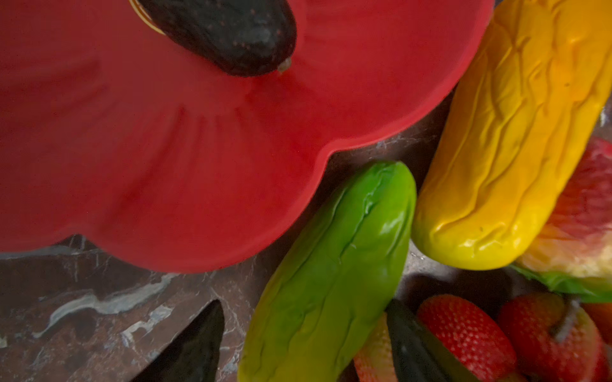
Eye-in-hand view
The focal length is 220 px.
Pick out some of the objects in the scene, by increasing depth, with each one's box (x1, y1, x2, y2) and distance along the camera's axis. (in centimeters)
- dark avocado: [140, 0, 297, 77]; 7.8 cm
- yellow plastic vegetable: [412, 0, 612, 270]; 8.0 cm
- red strawberry: [354, 313, 397, 382]; 10.0 cm
- red strawberry: [417, 295, 516, 382]; 10.1 cm
- red flower-shaped bowl: [0, 0, 493, 272]; 10.2 cm

